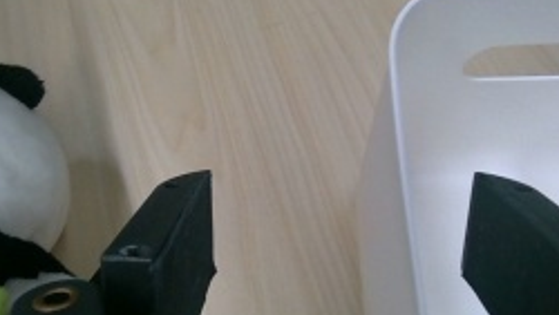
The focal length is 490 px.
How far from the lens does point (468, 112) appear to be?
258 mm

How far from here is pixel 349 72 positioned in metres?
0.342

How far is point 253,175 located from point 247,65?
85 millimetres

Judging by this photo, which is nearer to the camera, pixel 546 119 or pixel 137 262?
pixel 137 262

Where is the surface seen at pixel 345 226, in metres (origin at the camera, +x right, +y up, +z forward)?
(0.040, -0.042, 0.292)

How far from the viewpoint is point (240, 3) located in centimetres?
37.1

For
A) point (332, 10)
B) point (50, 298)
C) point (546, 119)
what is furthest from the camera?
point (332, 10)

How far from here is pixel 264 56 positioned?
0.349m

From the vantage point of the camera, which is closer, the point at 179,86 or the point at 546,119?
the point at 546,119

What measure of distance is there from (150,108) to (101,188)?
64 mm

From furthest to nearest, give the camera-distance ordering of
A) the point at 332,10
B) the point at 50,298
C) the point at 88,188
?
the point at 332,10 > the point at 88,188 > the point at 50,298

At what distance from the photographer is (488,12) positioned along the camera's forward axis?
7.47 inches

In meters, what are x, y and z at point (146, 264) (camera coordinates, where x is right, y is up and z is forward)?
(-0.018, -0.015, 0.067)

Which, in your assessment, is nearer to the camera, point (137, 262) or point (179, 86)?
point (137, 262)

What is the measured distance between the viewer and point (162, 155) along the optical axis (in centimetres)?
31.5

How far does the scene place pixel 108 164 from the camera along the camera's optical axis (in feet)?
1.027

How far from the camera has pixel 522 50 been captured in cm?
35.0

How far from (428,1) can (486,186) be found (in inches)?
4.30

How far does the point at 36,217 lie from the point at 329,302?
0.158 metres

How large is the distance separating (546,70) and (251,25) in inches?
8.45

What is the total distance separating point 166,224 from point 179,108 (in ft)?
0.861

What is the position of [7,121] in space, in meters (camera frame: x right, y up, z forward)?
(-0.128, 0.017, 0.232)

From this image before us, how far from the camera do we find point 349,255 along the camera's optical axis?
0.932 ft
